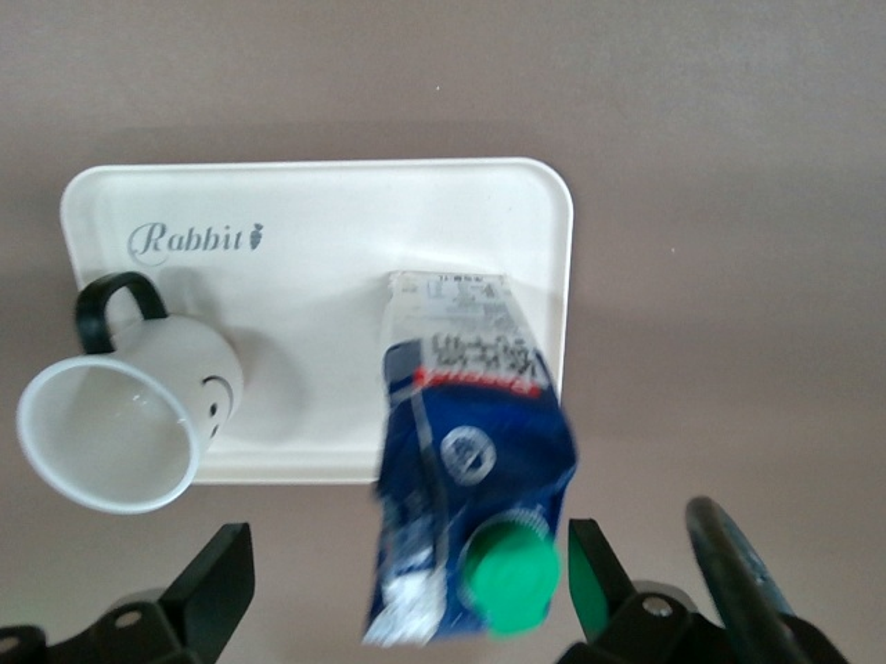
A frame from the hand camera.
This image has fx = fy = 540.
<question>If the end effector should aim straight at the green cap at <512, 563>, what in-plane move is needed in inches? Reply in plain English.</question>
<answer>Translate 1.1 inches to the right and 0.1 inches down.</answer>
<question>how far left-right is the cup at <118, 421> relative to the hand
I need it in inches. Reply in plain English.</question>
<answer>Close to 7.4 inches to the left.</answer>
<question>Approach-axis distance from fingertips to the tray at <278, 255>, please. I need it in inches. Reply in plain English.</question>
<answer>I'd say 7.1 inches.</answer>
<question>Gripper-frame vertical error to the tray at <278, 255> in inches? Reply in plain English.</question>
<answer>3.5 inches up in the wrist view.</answer>
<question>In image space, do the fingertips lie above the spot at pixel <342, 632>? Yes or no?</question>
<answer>Yes.</answer>
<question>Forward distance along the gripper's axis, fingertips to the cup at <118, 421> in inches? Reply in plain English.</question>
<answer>Still 6.4 inches.</answer>
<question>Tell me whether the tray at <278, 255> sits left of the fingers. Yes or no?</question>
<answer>Yes</answer>
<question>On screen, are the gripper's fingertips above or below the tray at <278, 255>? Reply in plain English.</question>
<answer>In the photo, the gripper's fingertips are below the tray at <278, 255>.</answer>
